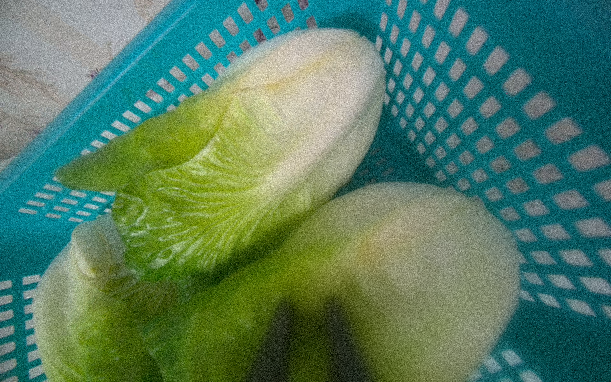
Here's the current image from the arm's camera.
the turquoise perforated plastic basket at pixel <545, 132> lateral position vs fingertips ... Right by 3.2 inches
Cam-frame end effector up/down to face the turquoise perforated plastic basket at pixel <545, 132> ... Up
